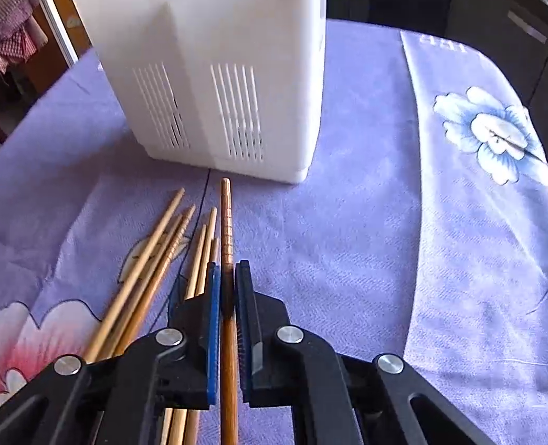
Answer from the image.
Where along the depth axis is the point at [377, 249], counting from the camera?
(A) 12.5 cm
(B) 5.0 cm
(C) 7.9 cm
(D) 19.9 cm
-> D
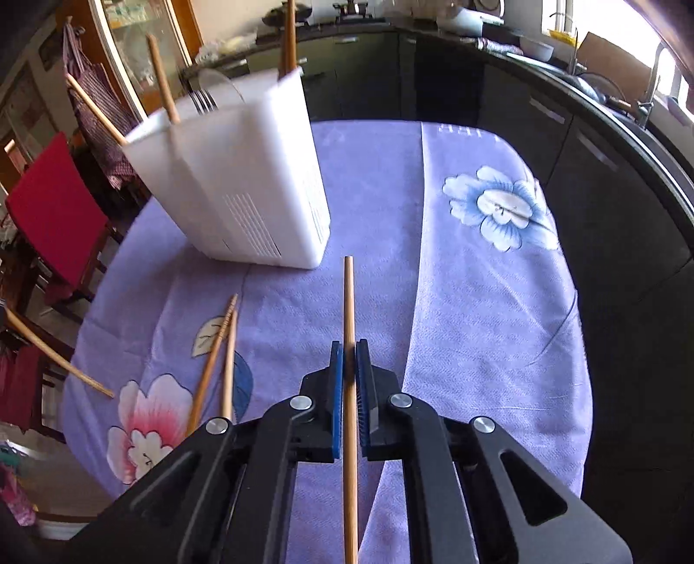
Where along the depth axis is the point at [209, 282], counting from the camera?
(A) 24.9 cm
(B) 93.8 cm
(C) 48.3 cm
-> A
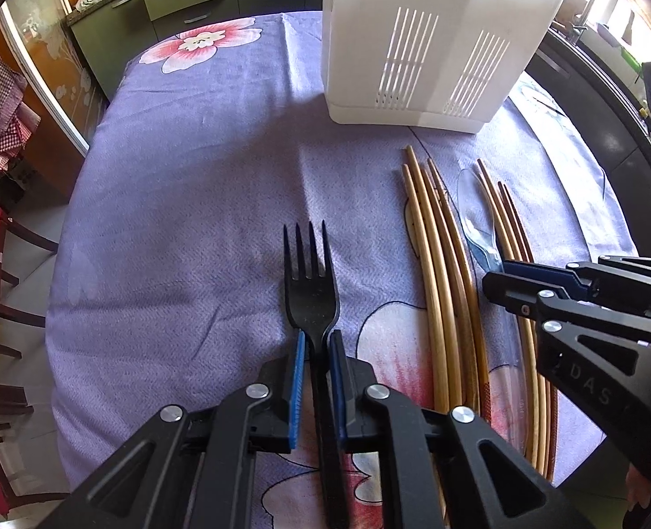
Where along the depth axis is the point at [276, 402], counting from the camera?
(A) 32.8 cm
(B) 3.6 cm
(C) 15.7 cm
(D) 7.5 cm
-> D
